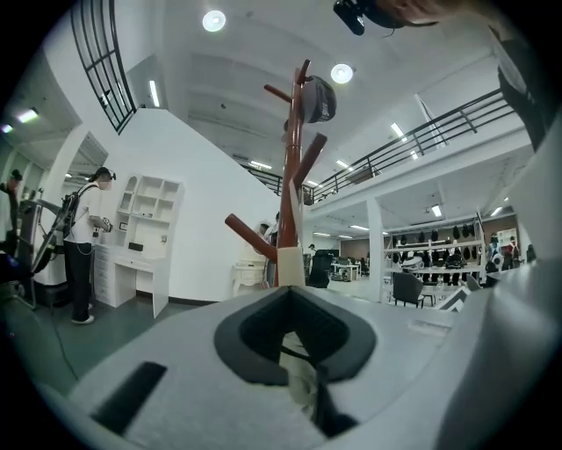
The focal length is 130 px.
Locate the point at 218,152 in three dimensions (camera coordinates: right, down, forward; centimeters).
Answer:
(-121.9, -132.6, 216.6)

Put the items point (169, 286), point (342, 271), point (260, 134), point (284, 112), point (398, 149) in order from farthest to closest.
point (342, 271), point (260, 134), point (284, 112), point (398, 149), point (169, 286)

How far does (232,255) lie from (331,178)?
3.66 metres

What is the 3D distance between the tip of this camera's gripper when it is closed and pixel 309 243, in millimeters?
5174

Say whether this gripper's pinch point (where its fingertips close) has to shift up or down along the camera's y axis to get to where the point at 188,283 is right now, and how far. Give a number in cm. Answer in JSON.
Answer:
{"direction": "down", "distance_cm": 87.4}

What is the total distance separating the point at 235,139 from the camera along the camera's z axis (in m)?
4.82

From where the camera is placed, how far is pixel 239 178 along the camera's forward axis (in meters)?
2.33

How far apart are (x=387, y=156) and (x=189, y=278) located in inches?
203.61

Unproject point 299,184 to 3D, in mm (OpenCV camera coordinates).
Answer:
(22, -57, 187)

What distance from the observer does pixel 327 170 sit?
573.7 centimetres

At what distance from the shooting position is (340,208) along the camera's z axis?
347.2 cm

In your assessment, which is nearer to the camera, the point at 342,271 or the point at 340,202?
the point at 340,202

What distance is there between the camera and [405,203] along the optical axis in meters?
2.85

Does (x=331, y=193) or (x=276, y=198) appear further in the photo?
(x=331, y=193)

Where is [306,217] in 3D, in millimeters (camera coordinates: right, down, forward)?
(823, -204, 4615)

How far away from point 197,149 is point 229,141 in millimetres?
3822

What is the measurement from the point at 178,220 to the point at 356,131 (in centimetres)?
547.7

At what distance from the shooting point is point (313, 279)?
2435 millimetres

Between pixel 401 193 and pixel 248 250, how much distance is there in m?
3.45

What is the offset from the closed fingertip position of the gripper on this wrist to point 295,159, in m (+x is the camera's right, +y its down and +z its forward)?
(0.013, -0.164, 0.107)

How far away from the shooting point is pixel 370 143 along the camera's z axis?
3.94 m

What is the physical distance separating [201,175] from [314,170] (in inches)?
198.47

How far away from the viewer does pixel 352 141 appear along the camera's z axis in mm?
4048

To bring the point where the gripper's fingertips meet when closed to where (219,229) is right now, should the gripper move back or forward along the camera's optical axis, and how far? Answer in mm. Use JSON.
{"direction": "forward", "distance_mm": 1931}

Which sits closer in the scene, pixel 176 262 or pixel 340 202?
pixel 176 262

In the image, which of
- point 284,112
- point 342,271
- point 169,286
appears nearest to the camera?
point 169,286

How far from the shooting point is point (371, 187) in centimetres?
275.6
